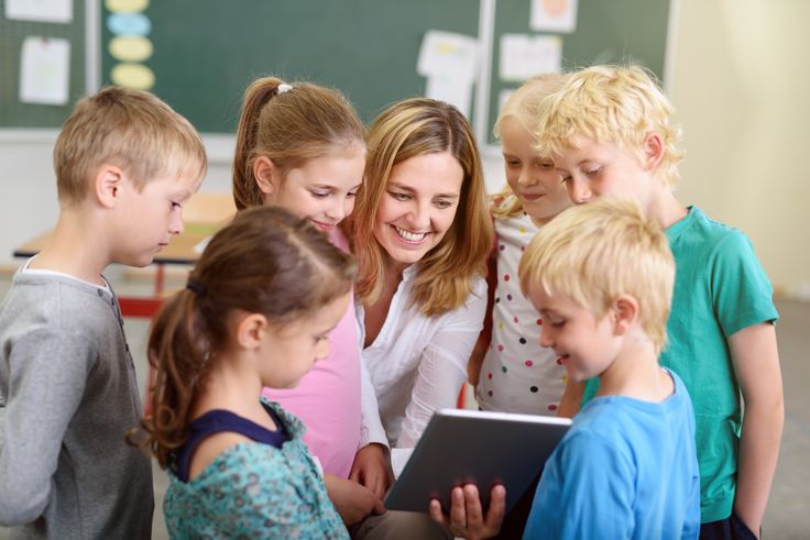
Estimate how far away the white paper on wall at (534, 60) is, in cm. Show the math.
Edges: (499, 57), (561, 57)
Physical span ≈ 33.4 cm
Apparent span = 561 - 499 = 62 px
Focal length ≈ 900 px
Distance from the camera = focal length · physical span / apparent span = 900 · 33.4 / 62 = 484.8 cm
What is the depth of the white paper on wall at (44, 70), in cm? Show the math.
Edges: (43, 37), (43, 104)
Physical span ≈ 34.3 cm
Apparent span = 104 - 37 = 67 px
Distance from the camera = focal length · physical span / apparent span = 900 · 34.3 / 67 = 460.7 cm
